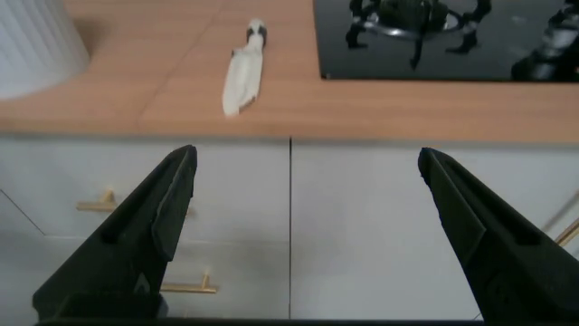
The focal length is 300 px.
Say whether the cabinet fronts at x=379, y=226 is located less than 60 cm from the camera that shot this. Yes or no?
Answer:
yes
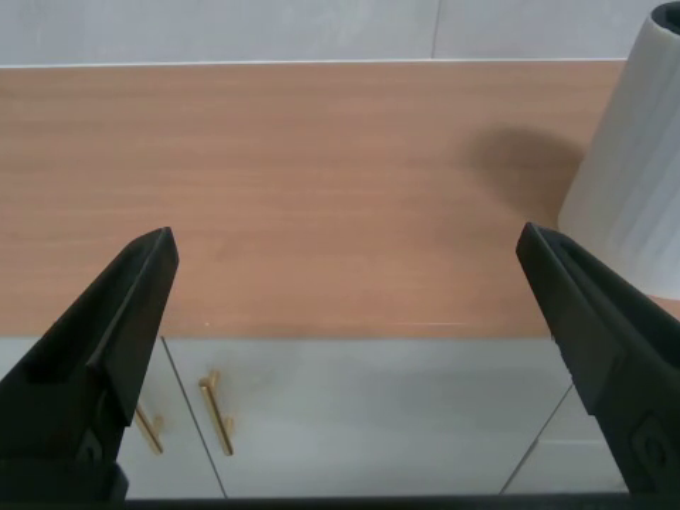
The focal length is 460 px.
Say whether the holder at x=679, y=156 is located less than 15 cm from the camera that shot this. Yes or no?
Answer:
no
